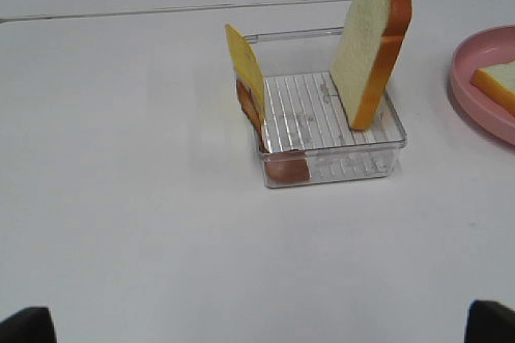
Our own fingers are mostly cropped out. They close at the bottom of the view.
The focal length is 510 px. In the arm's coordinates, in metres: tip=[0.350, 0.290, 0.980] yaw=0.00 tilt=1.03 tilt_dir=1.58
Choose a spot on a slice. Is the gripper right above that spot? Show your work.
Slice: at (378, 18)
Where the gripper would land: below the image
Gap right in the image ≈ 0.109 m
Gap up in the image ≈ 0.372 m
Image right, in the arm's axes = (cos(yaw), sin(yaw)) = (cos(0.00), sin(0.00)) = (1.000, 0.000)
Image up, in the arm's axes = (-sin(yaw), cos(yaw)) = (0.000, 1.000)
Move = gap right × image right + gap up × image up = 0.109 × (1.000, 0.000) + 0.372 × (0.000, 1.000) = (0.109, 0.372) m
Goal = tip + move = (0.350, 0.290) + (0.109, 0.372) = (0.459, 0.662) m
Distance to move = √(0.109² + 0.372²) = 0.388 m
Lined up (within 0.02 m)? 0.388 ≥ 0.02, so no
